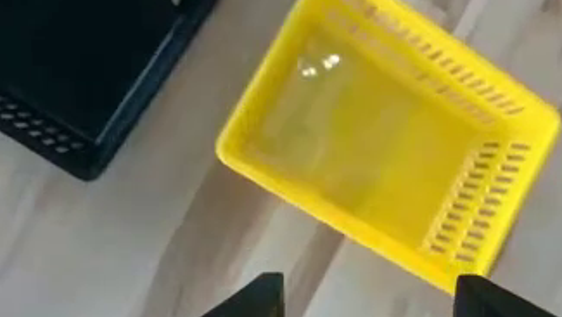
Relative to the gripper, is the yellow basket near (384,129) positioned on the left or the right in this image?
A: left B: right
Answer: B
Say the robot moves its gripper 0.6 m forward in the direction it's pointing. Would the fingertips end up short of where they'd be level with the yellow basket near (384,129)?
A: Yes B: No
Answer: B
